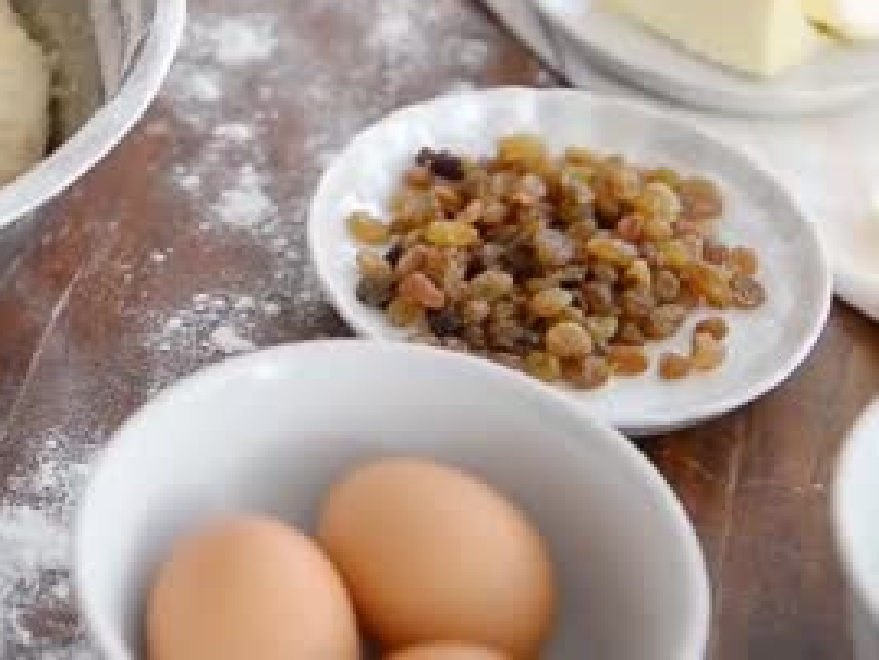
Question: How long do you think the white plate near (615, 135) is? Round it. Write numbers in words.
Answer: Fifteen centimetres.

Question: Please estimate the real-world length of the plate of raisins near (576, 253), taking its longest visible dimension. Round it. Write numbers in words.
Answer: Fifteen centimetres.

Question: What distance separates the white plate near (615, 135) from the camera? Round it. Write numbers in words.
Answer: Ninety-seven centimetres.

